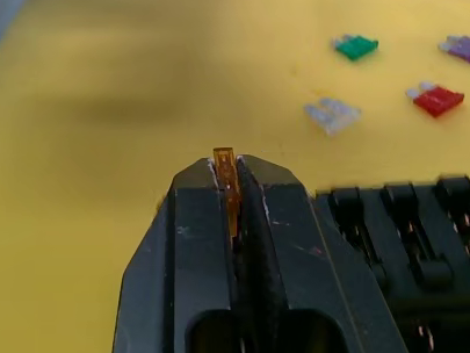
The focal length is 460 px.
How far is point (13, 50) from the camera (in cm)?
25.4
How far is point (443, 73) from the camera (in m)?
0.22
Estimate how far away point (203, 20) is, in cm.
26.5
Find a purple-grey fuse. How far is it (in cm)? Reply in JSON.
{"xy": [464, 48], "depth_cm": 22.5}
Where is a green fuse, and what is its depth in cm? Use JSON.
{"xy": [355, 48], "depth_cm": 22.9}
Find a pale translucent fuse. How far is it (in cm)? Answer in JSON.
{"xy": [331, 114], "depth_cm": 20.1}
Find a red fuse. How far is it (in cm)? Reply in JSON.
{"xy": [435, 100], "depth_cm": 19.6}
